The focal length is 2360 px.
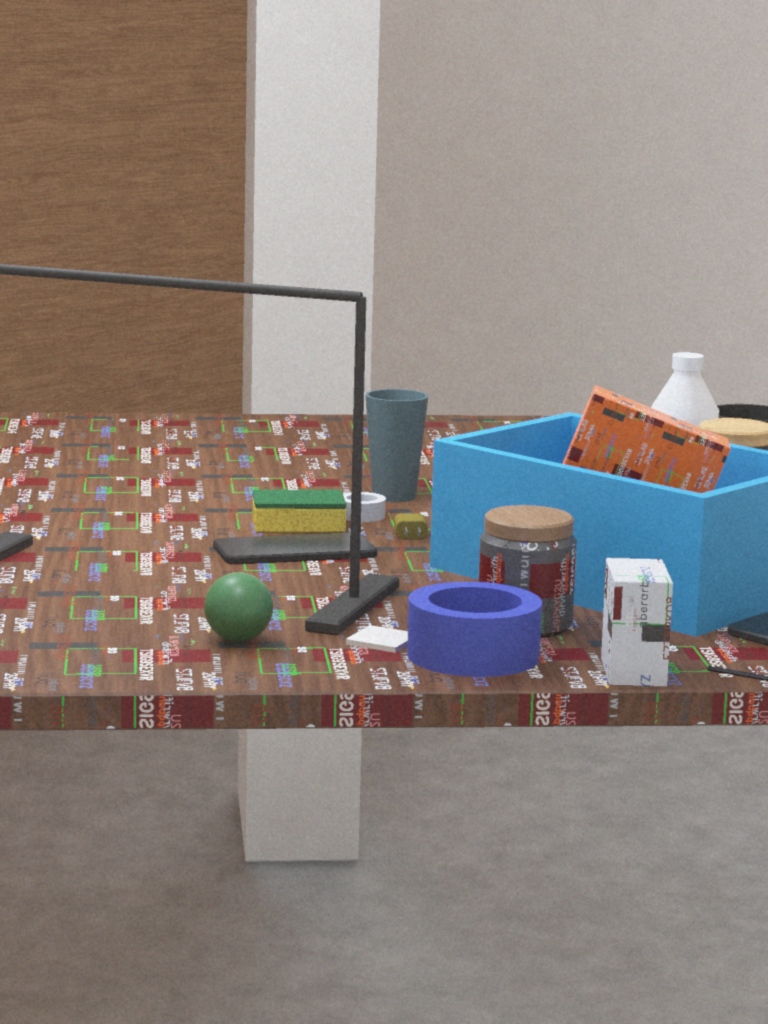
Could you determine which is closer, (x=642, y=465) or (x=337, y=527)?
(x=642, y=465)

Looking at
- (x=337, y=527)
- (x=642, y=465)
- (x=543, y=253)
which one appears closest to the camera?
(x=642, y=465)

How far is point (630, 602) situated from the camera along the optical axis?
72.12 inches

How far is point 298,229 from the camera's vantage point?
3.401 meters

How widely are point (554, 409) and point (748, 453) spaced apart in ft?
10.777

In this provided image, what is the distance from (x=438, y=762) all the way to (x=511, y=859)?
1.467 ft

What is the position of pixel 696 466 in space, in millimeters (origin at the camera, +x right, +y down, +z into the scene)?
(277, -40, 2086)

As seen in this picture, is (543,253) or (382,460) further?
(543,253)

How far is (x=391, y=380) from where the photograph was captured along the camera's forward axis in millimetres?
5729

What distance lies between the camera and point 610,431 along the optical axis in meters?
2.089

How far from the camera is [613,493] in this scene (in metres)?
2.020

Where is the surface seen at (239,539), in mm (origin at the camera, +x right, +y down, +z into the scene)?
(-137, 26, 2228)

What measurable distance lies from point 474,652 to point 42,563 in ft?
1.614

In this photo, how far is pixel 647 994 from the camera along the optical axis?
3.212m

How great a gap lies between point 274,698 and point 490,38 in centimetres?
377.5

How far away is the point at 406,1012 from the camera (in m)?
3.139

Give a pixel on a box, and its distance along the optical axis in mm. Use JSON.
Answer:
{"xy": [636, 622], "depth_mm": 1836}

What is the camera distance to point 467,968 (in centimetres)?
327.8
